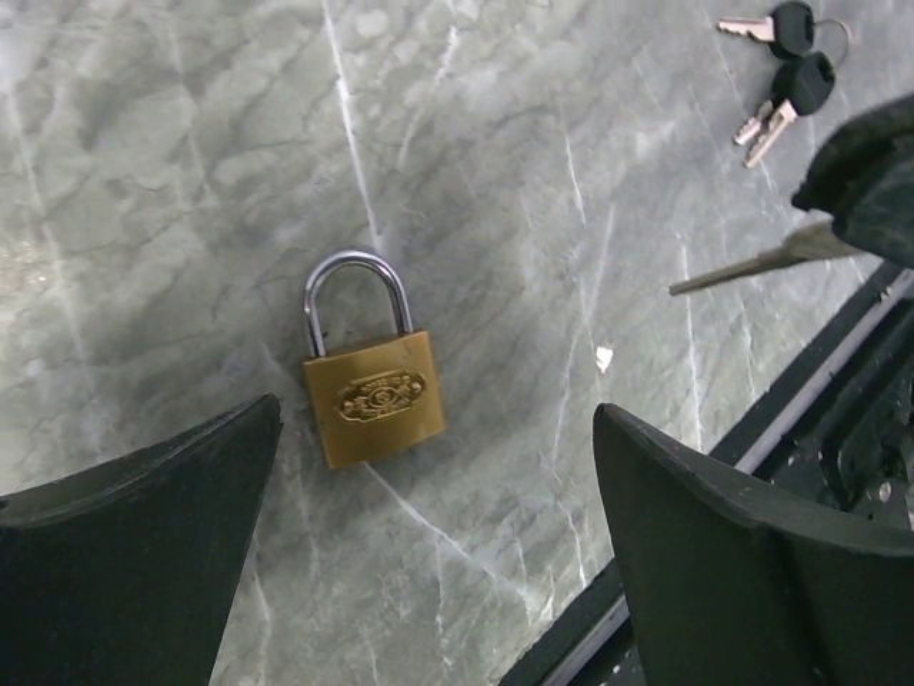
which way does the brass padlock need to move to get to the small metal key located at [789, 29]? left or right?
right
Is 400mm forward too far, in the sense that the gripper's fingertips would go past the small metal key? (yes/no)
yes
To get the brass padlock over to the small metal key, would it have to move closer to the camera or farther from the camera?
farther
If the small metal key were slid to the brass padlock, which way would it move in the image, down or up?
down
